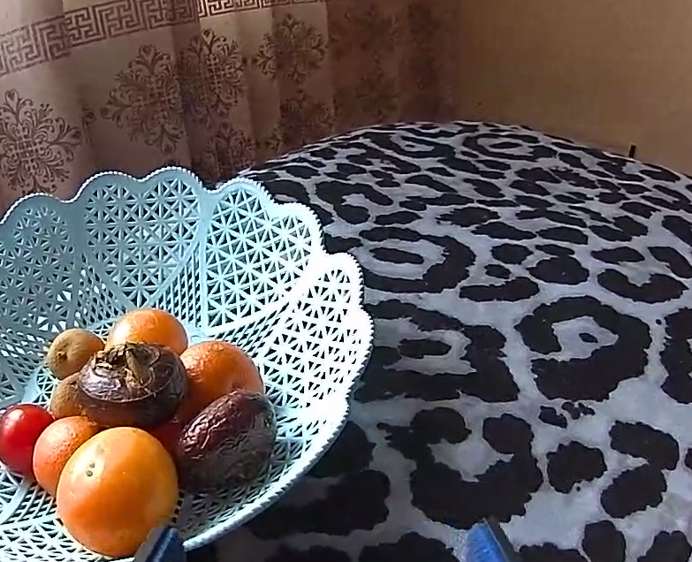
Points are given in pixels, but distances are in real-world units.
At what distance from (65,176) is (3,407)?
1.415 feet

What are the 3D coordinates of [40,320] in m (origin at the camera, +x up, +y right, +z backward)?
(-0.015, -0.161, -0.255)

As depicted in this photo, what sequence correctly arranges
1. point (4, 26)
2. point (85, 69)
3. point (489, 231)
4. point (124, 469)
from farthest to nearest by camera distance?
point (85, 69) → point (4, 26) → point (489, 231) → point (124, 469)

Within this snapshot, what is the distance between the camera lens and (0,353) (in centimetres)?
23.1

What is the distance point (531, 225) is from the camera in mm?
352

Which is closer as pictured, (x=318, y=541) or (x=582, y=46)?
(x=318, y=541)

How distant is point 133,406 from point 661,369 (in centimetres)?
23.8

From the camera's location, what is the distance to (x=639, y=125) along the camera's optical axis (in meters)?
1.401

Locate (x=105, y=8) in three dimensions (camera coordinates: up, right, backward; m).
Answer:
(0.353, -0.286, -0.570)

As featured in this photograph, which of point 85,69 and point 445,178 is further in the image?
point 85,69

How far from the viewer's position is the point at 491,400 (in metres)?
0.226

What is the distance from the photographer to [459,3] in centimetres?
150.6

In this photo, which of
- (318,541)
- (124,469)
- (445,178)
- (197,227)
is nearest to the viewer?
(124,469)

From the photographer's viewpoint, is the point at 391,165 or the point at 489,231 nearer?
the point at 489,231

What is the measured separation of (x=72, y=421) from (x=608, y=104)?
1.636 metres

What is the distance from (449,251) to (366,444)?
0.500 ft

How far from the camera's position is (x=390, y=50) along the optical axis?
1320mm

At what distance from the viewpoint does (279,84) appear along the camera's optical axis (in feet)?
3.275

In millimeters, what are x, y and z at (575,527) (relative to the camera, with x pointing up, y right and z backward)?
(-86, 86, -171)

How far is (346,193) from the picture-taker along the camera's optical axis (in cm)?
38.5

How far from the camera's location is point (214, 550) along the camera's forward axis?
17.1 cm

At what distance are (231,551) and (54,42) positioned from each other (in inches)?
22.20

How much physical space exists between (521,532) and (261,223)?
0.188m
